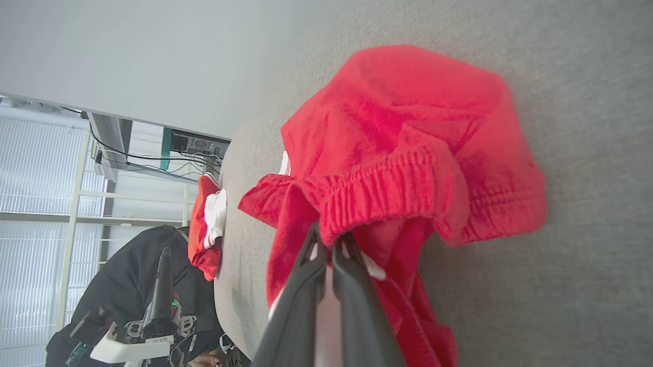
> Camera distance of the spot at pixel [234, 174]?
Estimated at 531 mm.
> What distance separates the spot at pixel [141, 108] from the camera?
It's 893 mm away.
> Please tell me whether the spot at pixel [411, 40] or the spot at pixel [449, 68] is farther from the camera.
The spot at pixel [411, 40].
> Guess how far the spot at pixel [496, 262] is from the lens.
Roughly 117 mm from the viewpoint.
